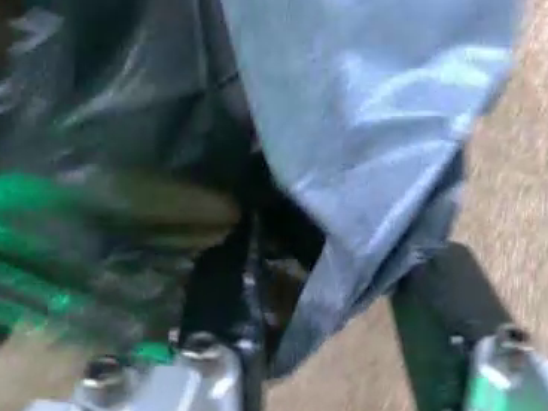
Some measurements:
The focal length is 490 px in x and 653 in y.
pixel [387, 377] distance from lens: 34.6cm.
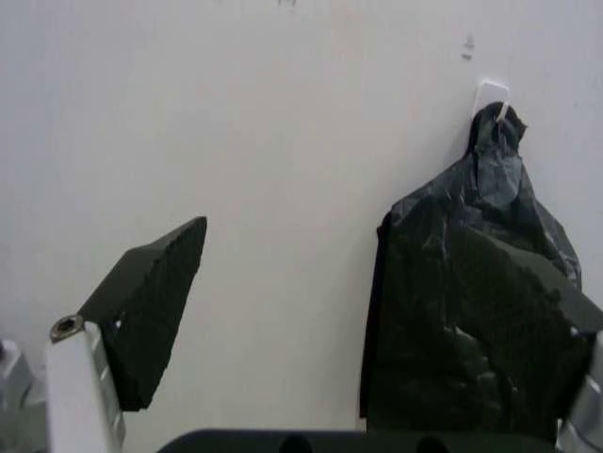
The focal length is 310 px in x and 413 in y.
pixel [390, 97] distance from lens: 47.4cm.
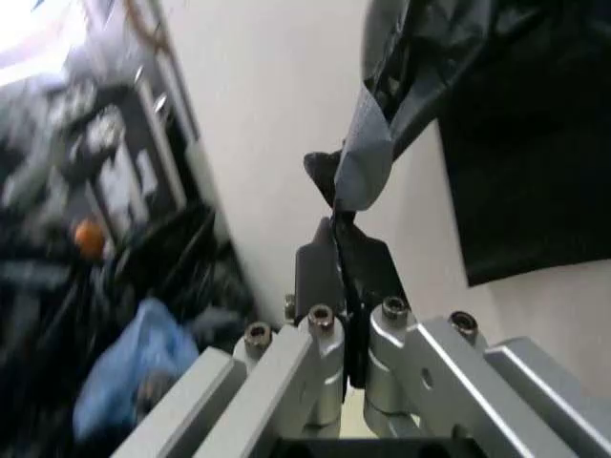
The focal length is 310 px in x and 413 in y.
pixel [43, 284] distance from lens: 74.3cm.
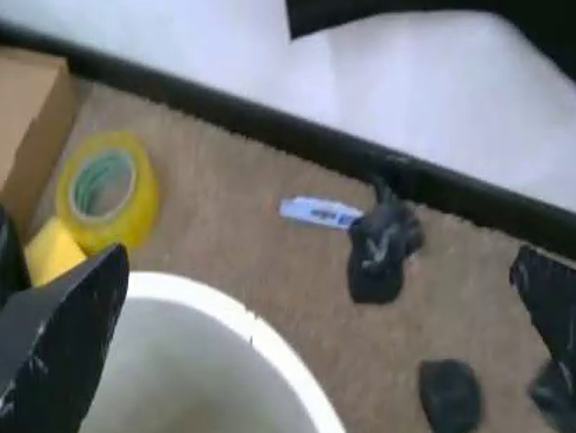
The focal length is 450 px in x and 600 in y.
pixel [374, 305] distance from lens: 50.2cm.
